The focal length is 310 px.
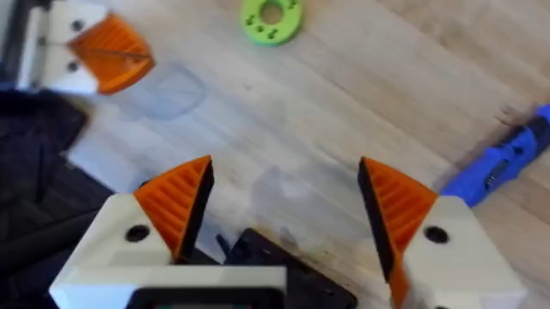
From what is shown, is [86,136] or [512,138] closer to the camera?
[512,138]

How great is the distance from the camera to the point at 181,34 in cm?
48.0

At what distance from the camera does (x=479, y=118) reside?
0.467 metres

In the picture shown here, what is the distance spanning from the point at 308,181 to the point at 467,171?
0.223 meters

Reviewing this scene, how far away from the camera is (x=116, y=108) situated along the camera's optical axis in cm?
48.4

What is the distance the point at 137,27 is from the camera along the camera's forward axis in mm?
483

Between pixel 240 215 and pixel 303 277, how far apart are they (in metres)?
0.131

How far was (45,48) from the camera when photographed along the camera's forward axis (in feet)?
0.972

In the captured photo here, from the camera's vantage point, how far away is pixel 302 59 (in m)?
0.474

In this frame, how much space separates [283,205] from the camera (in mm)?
477

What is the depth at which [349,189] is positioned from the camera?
0.474 meters

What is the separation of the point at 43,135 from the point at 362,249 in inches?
20.23

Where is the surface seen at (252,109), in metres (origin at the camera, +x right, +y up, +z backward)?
(-0.040, 0.061, -0.477)

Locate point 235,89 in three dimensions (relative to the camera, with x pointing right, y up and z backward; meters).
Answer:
(-0.065, 0.092, -0.478)

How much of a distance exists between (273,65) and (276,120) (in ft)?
0.274

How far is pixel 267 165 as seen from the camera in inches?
18.79

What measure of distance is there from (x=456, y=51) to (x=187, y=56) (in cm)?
40.4

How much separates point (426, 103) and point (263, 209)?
0.292 metres

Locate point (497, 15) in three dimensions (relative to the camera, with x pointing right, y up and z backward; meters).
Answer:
(0.323, 0.198, -0.463)
